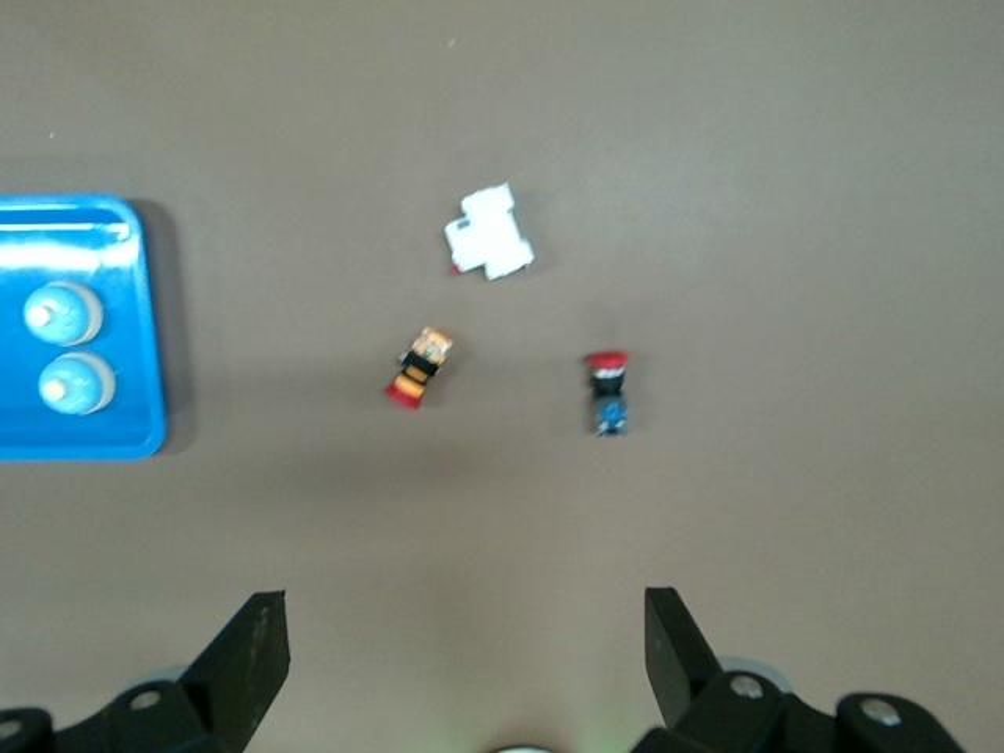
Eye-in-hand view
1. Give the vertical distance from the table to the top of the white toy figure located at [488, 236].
3.5 centimetres
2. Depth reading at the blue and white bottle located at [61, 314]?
58.8 centimetres
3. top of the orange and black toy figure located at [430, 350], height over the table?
3.2 centimetres
